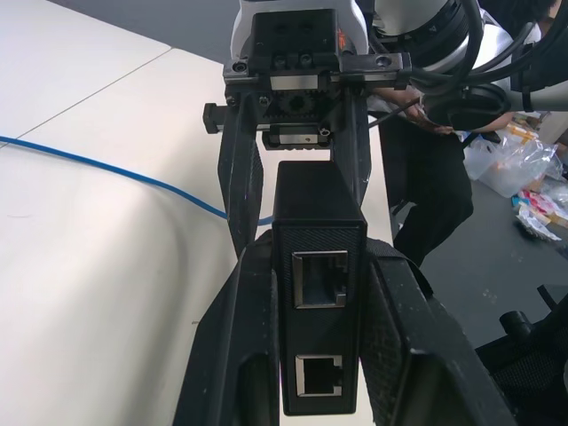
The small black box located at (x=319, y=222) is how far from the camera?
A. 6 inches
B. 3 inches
B.
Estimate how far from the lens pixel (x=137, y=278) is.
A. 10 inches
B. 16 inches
A.
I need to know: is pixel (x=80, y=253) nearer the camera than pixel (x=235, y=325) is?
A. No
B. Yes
A.
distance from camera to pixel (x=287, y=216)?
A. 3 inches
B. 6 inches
A.
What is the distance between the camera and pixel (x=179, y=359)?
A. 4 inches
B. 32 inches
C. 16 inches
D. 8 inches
D.
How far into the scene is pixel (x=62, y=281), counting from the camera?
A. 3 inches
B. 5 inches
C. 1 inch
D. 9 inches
D.
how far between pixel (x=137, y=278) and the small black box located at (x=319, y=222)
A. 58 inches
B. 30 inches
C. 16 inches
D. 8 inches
D.
